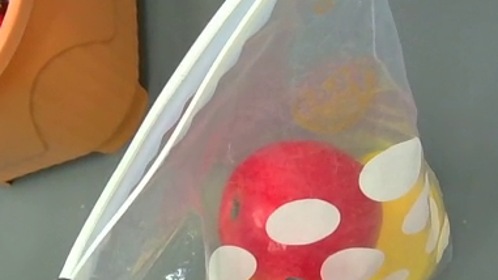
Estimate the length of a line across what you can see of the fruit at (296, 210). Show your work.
Real size: about 5.4 cm
Opposite edges: (248, 251), (357, 161)
Apparent size = sqrt((357 - 248)^2 + (251 - 161)^2) = 141 px
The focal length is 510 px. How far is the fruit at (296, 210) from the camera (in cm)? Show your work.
Distance from the camera = focal length * real size / apparent size = 510 * 5.4 / 141 = 19.5 cm
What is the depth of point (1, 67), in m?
0.315
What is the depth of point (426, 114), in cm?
33.5
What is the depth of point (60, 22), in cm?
35.1
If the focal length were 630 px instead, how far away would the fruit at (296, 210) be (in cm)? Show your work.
Distance from the camera = focal length * real size / apparent size = 630 * 5.4 / 141 = 24.1 cm
